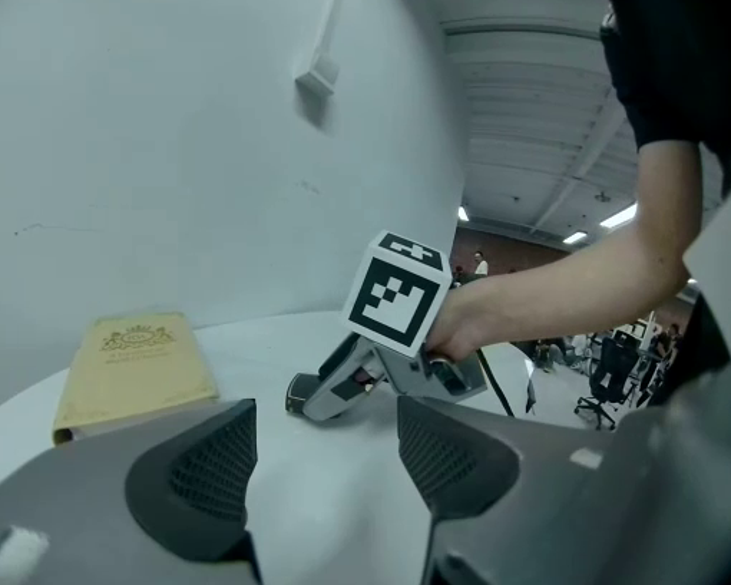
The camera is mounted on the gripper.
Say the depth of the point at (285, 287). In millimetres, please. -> 494 mm
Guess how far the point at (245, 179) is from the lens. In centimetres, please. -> 34 cm
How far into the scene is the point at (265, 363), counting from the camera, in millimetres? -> 304 mm
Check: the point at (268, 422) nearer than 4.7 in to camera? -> no
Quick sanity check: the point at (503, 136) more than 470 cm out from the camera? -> no
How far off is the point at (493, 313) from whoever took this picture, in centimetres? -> 16 cm
